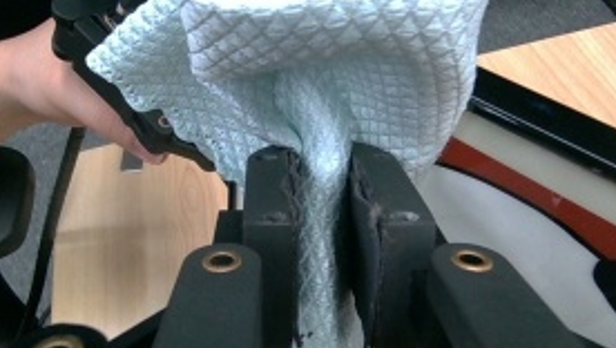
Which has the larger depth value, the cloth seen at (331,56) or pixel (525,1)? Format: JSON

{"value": "pixel (525,1)"}

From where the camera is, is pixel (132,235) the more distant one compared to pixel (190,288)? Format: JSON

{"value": true}

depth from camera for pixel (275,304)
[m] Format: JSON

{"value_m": 0.077}

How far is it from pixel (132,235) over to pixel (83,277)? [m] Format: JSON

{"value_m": 0.051}

